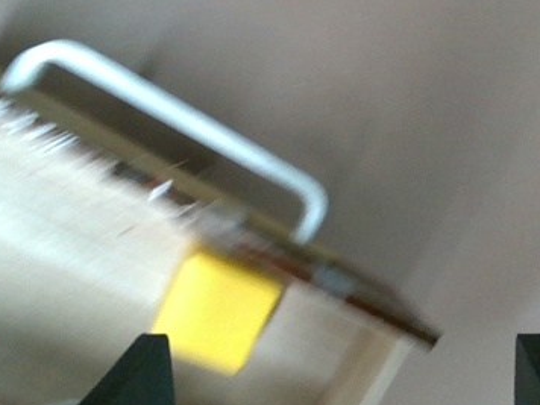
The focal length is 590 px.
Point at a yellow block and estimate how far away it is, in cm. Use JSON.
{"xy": [214, 313], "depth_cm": 29.9}
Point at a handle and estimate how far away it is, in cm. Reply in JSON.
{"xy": [76, 58], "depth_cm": 29.5}
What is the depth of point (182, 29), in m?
0.435
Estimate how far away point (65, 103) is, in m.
0.424
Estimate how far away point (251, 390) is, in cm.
33.8
